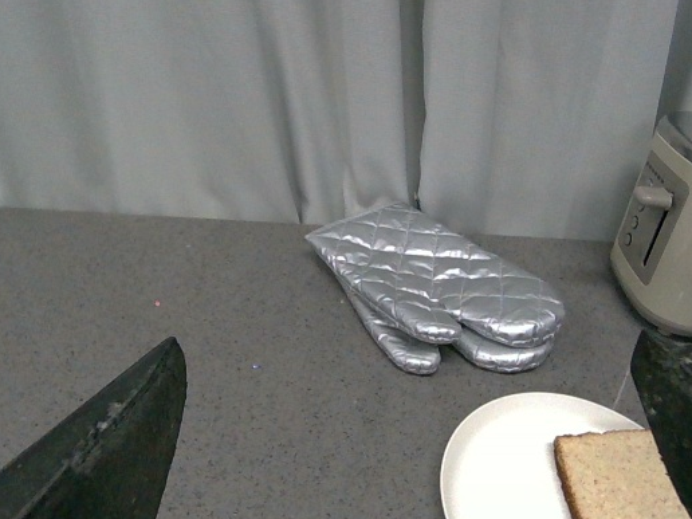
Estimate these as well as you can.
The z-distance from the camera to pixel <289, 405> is 0.455 m.
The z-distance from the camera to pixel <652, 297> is 0.525 m.
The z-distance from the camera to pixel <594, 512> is 0.364 m.
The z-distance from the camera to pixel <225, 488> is 0.390 m.
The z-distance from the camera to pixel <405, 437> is 0.431 m.
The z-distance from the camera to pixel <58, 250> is 0.645 m.
